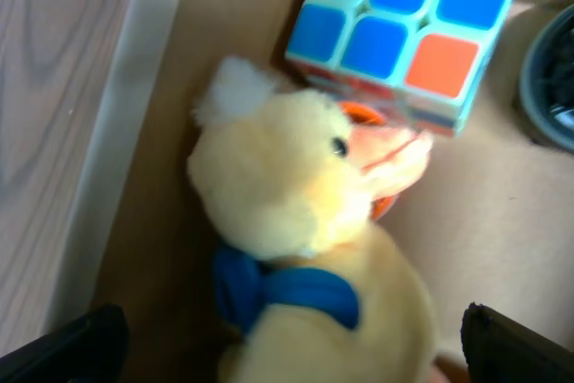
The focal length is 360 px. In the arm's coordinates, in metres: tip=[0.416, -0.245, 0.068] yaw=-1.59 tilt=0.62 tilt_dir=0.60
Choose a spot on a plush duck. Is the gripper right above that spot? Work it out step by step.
Plush duck: at (299, 209)
Where the gripper would land: (287, 324)
Offset right in the image ≈ 0.004 m
Offset up in the image ≈ 0.031 m
Image right, in the arm's axes = (cos(yaw), sin(yaw)) = (cos(-1.59), sin(-1.59)) = (-0.019, -1.000)
Image up, in the arm's axes = (-sin(yaw), cos(yaw)) = (1.000, -0.019)
Move = offset right * image right + offset up * image up = 0.004 * (-0.019, -1.000) + 0.031 * (1.000, -0.019) = (0.031, -0.005) m
Target = tip + move = (0.416, -0.245) + (0.031, -0.005) = (0.447, -0.250) m
Distance to move = sqrt(0.031^2 + (-0.005)^2) = 0.031 m
Lined up (within 0.02 m)? 0.031 >= 0.02, so no
